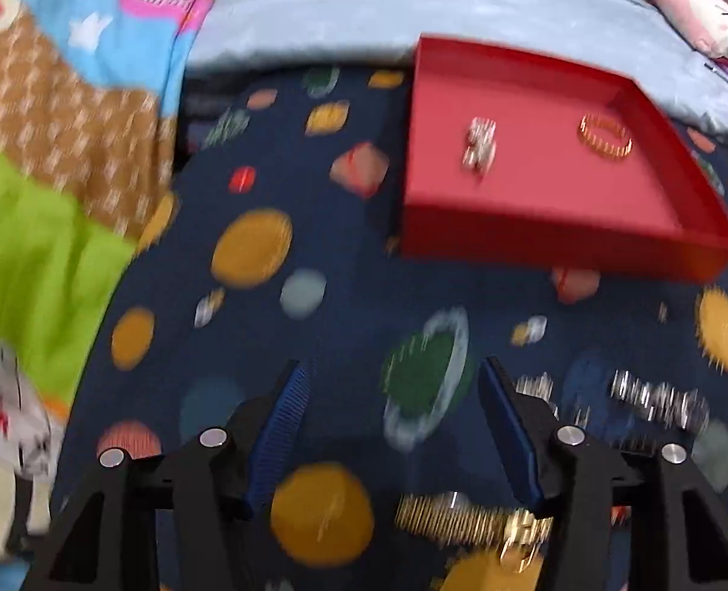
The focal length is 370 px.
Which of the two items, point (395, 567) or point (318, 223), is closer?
point (395, 567)

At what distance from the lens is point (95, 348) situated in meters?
0.187

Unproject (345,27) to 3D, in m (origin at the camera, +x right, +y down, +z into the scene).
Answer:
(-0.025, -0.284, 0.320)

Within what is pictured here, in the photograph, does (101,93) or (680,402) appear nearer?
(680,402)

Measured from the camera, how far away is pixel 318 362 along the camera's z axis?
0.598ft

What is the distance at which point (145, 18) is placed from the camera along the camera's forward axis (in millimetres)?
298

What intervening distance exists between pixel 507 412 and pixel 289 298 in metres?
0.141

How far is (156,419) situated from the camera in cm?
16.7

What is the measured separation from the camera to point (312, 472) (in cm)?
15.5

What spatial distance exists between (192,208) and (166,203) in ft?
0.092

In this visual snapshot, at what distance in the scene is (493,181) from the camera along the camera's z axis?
0.795 ft

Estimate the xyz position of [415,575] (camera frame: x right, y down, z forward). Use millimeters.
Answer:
(20, 125, 129)

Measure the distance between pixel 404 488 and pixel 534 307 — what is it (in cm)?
11.9

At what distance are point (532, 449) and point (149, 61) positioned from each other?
0.443 metres

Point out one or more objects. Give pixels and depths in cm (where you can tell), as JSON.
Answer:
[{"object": "gold chain", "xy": [468, 521]}, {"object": "gold bracelet", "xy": [606, 136]}, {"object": "dark blue planet-print cloth", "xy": [329, 250], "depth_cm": 21.6}, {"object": "red tray", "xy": [559, 243], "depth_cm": 17.9}, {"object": "silver bracelet", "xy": [480, 145]}]

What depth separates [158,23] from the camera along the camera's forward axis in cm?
30.4

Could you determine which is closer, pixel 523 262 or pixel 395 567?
pixel 395 567

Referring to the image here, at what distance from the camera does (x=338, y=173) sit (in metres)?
0.250
